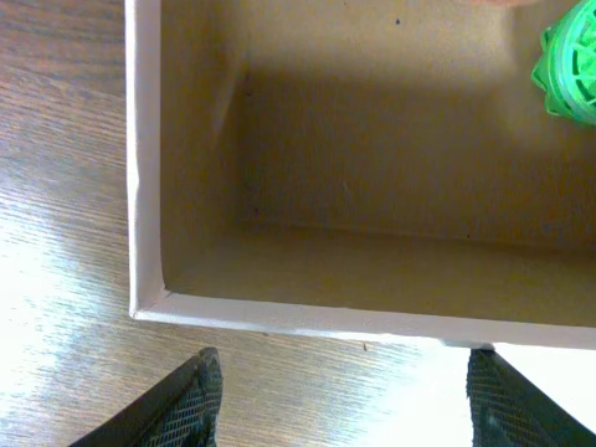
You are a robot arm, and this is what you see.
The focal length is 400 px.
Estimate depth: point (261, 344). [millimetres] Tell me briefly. Judging by eye, point (261, 344) is 203 millimetres from the camera.
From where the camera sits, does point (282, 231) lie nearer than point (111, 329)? yes
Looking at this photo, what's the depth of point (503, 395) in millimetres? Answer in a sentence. From where the picture was taken, point (503, 395) is about 70 millimetres away.
